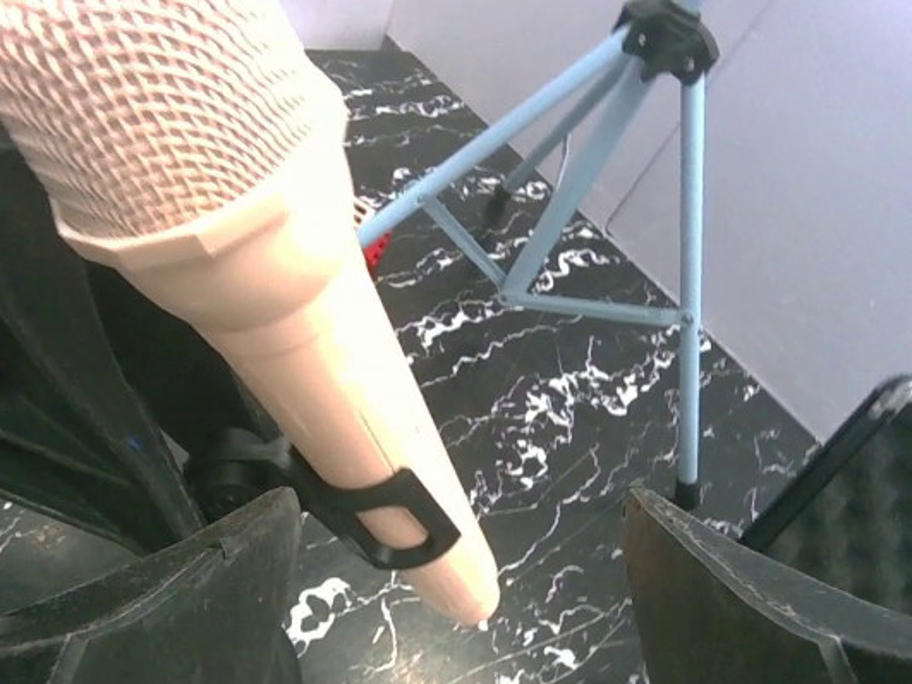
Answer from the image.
Which way, right or left in the image, would the pale microphone at (179, 128) be shoved if the stand leg at (691, 488) were pushed straight into it?
left
From the camera's view, is it untrue that the stand leg at (691, 488) is not to the right of the pale microphone at (179, 128)?
yes
